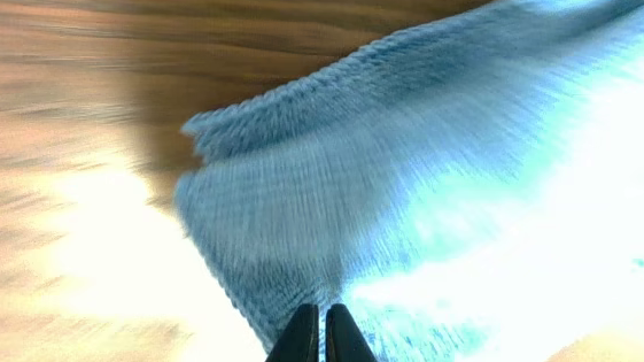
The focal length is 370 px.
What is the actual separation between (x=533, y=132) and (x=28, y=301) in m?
0.144

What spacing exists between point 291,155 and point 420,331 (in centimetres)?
6.8

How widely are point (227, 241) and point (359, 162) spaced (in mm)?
39

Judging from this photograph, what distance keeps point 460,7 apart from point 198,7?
6.4 centimetres

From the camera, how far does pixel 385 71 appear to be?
0.092 meters

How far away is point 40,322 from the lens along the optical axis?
0.102 meters

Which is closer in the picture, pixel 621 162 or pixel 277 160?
pixel 277 160

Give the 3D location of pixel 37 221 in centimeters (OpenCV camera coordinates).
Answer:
(-7.1, 1.0, 9.2)

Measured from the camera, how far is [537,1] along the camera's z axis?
9.7 centimetres

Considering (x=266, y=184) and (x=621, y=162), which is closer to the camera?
(x=266, y=184)

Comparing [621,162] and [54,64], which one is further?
[621,162]

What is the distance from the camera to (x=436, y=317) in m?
0.115

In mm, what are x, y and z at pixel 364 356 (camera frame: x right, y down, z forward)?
(7, 31, 65)

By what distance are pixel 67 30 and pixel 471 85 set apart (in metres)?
0.094

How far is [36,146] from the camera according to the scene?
0.280ft

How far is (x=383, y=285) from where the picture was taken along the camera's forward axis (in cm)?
10.3

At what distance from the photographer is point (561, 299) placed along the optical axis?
5.16 inches

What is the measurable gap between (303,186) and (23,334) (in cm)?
9.0

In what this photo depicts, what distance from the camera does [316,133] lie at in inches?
3.61

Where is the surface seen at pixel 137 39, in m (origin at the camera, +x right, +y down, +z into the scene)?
(-0.041, -0.031, 0.082)

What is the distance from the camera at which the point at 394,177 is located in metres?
0.096
